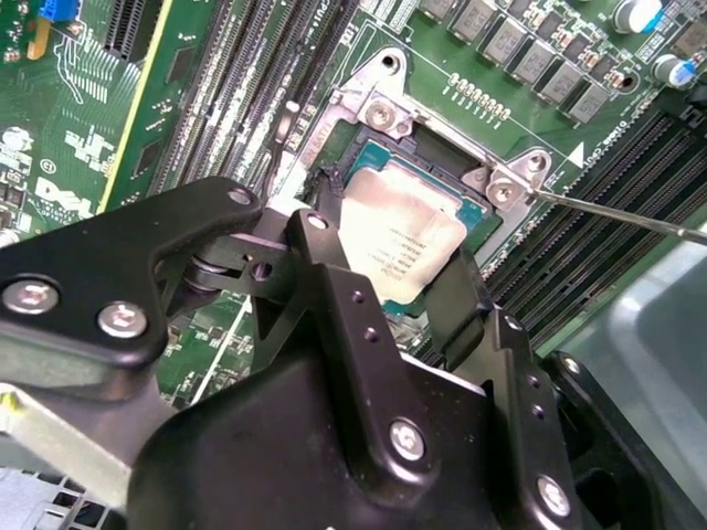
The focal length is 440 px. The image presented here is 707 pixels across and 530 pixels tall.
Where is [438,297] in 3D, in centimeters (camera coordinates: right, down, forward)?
(3.0, 1.3, 15.2)

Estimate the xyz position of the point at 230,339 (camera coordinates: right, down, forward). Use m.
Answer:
(-0.052, 0.034, 0.188)

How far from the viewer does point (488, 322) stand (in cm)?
12.3

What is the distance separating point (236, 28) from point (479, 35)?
67 mm

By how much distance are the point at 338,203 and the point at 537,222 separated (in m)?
0.071

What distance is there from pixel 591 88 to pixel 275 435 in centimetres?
12.4

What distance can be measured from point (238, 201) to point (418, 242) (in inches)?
2.51

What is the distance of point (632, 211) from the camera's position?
0.146m

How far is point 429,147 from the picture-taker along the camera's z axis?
5.46 inches

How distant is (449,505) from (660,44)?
0.436 ft

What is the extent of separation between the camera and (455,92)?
0.429 feet

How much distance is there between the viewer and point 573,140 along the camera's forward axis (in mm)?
137

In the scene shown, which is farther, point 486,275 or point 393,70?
point 486,275

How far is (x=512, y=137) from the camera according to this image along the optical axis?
137 millimetres

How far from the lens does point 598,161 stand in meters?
0.140

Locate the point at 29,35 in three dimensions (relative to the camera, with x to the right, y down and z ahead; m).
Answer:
(-0.086, -0.060, 0.115)

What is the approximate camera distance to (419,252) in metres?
0.149

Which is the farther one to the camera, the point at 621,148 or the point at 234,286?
the point at 621,148

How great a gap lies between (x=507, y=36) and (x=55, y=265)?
118 millimetres

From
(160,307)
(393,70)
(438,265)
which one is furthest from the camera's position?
(438,265)

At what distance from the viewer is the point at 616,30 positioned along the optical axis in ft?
0.392

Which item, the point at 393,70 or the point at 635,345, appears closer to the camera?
the point at 393,70

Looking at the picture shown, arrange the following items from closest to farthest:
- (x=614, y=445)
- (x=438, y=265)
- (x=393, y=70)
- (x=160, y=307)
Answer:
1. (x=160, y=307)
2. (x=614, y=445)
3. (x=393, y=70)
4. (x=438, y=265)
